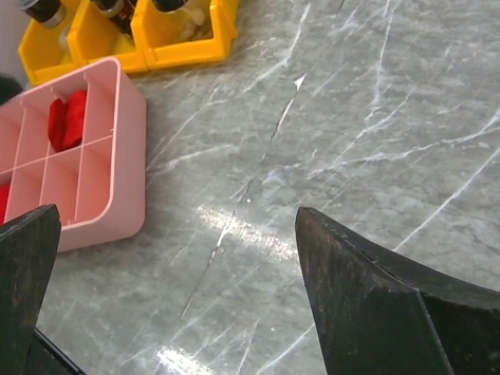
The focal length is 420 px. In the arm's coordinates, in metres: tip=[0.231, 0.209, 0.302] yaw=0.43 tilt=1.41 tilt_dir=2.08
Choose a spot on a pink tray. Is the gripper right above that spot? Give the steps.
Pink tray: at (124, 198)
Spot straight below the gripper: (335, 326)
Offset right in the image ≈ -0.197 m
Offset up in the image ≈ 0.141 m
Image right, in the arm's axes = (cos(yaw), sin(yaw)) = (cos(0.43), sin(0.43)) = (0.909, 0.417)
Image up, in the arm's axes = (-sin(yaw), cos(yaw)) = (-0.417, 0.909)
Move = offset right * image right + offset up * image up = -0.197 * (0.909, 0.417) + 0.141 * (-0.417, 0.909) = (-0.238, 0.046) m
Goal = tip + move = (0.231, 0.209) + (-0.238, 0.046) = (-0.007, 0.255) m
Length of the move = sqrt((-0.238)^2 + 0.046^2) = 0.242 m
Lined up (within 0.02 m)? 0.242 >= 0.02, so no
